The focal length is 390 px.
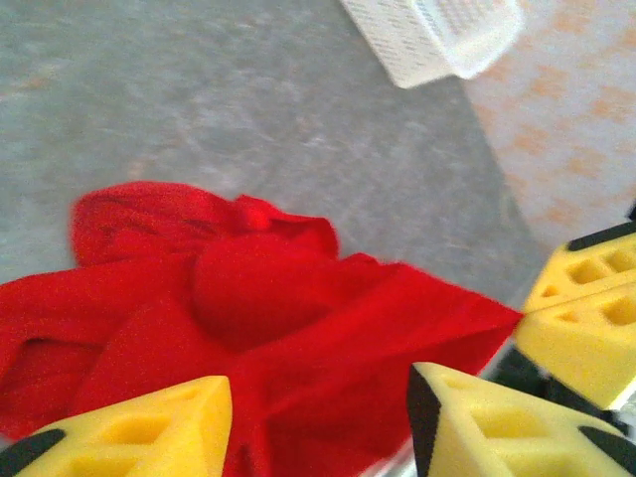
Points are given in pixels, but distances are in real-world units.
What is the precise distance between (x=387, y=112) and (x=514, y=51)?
0.934ft

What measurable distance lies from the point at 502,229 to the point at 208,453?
649 millimetres

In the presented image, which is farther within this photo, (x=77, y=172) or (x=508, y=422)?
(x=77, y=172)

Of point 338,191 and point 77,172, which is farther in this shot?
point 338,191

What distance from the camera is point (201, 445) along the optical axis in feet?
0.230

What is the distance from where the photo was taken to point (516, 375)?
54.8 centimetres

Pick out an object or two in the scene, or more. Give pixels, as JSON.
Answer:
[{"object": "t-shirt", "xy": [259, 299]}]

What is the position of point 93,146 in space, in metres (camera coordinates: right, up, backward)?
(-0.183, 0.078, -0.324)

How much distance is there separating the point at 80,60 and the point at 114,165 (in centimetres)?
9.7

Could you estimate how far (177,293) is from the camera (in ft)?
0.932

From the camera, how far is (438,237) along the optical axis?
541mm

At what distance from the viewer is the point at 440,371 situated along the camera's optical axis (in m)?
0.084

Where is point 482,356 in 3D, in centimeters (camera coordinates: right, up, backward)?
(6.2, -4.3, -14.2)

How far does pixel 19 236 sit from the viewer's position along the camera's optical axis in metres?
0.284

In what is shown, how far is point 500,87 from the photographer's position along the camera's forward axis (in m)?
0.673

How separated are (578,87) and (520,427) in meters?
0.698

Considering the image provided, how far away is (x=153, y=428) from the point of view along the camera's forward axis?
0.229 ft

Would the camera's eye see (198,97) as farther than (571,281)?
Yes
